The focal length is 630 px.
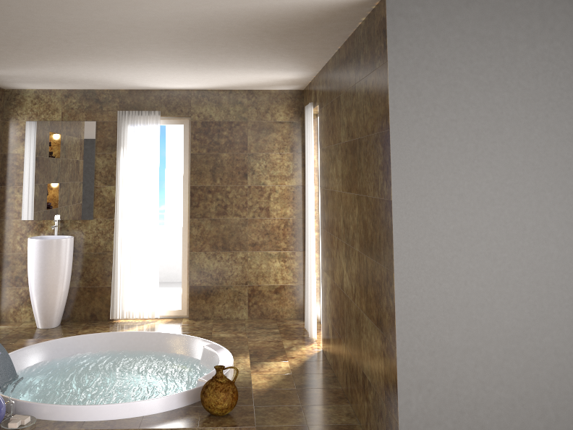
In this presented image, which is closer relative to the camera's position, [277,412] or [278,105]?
[277,412]

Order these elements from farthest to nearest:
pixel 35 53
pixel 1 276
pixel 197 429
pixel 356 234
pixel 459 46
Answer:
pixel 1 276, pixel 35 53, pixel 356 234, pixel 197 429, pixel 459 46

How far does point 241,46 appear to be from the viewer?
449 centimetres

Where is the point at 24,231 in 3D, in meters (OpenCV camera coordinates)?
(-2.84, 0.18, 6.81)

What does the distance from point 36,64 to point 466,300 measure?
12.9 feet

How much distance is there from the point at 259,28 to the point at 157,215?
3457mm

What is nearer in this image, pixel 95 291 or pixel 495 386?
pixel 495 386

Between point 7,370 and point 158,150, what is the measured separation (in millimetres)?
2843

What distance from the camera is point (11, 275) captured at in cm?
683

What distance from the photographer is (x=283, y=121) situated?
6970 millimetres

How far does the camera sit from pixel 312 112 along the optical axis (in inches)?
240

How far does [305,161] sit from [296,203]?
670 millimetres

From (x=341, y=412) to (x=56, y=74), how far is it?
381 cm

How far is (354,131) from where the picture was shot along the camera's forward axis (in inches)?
163

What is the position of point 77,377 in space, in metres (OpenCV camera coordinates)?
(-1.53, 1.17, 4.82)

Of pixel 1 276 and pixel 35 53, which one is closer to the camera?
pixel 35 53

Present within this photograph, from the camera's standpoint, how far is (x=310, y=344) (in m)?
6.12

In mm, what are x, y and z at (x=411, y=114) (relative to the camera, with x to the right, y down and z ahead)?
(644, -515, 3218)

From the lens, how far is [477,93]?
3.24 m

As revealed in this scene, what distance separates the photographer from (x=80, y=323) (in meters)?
6.84

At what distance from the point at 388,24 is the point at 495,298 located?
1.48 meters

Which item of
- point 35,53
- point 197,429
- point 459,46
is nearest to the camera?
point 459,46

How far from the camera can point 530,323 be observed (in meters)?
3.34
